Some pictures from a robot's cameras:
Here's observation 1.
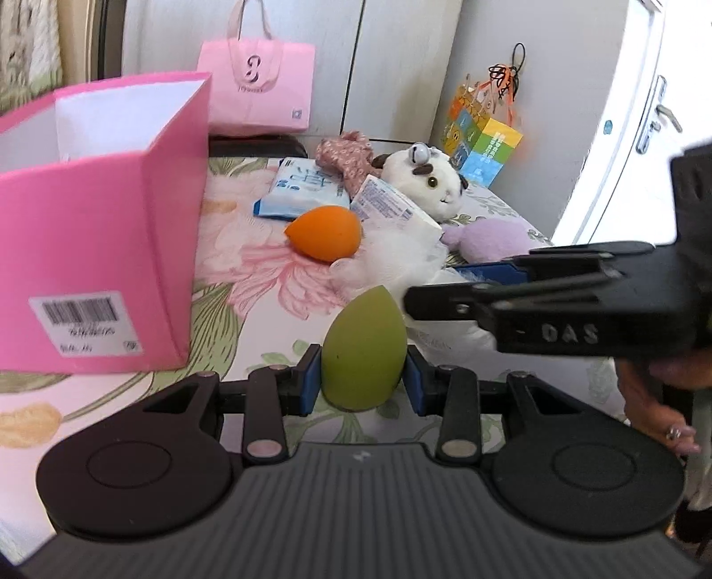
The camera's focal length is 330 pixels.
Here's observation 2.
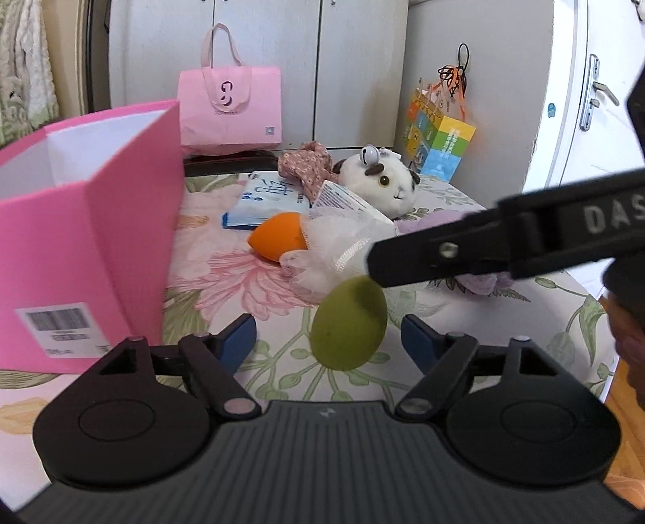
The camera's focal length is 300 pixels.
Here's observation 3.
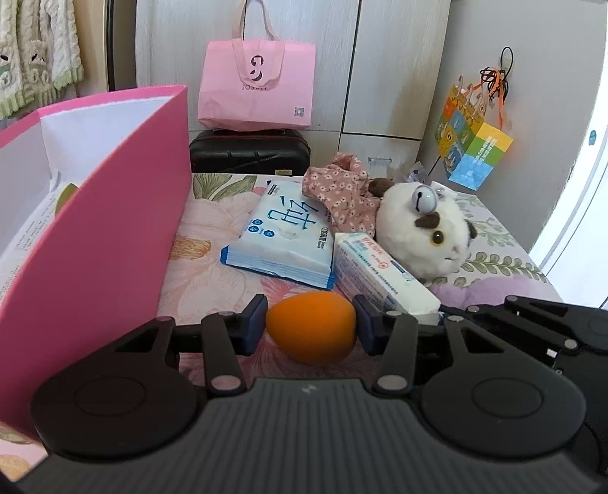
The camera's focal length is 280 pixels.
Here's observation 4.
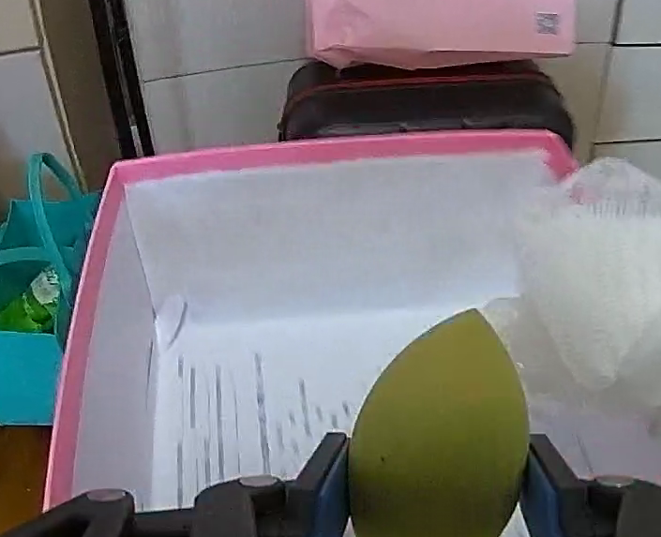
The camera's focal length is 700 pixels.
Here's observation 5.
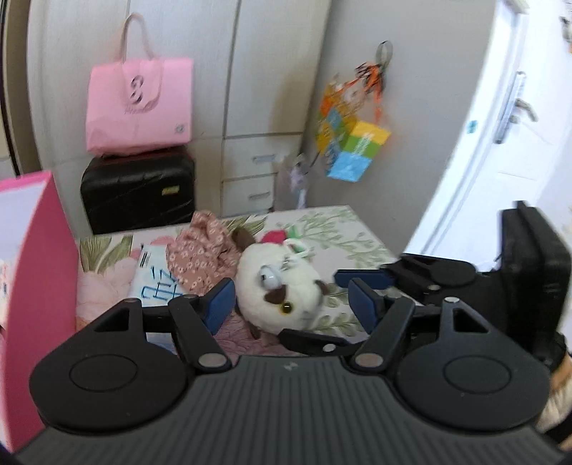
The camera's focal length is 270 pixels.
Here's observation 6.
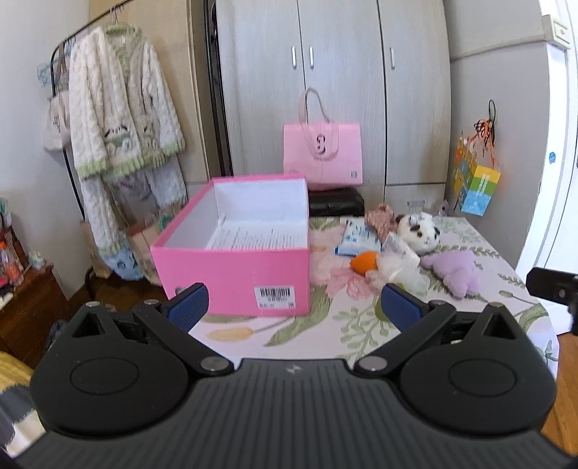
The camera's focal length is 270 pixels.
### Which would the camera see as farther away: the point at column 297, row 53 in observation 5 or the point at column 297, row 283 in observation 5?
The point at column 297, row 53 in observation 5.

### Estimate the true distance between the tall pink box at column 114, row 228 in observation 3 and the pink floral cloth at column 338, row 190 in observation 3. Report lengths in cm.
16.0 centimeters.

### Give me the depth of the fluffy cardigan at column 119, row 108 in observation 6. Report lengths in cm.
81.4 centimeters.

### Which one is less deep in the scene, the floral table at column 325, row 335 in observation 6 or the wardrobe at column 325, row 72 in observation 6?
The floral table.

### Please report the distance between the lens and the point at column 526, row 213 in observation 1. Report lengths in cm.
74.8 centimeters.

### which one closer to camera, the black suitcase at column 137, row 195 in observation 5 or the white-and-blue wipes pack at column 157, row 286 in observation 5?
The white-and-blue wipes pack.

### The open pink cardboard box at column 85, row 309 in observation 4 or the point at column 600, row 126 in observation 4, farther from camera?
The point at column 600, row 126 in observation 4.

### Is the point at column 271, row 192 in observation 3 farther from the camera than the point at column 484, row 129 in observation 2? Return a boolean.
False

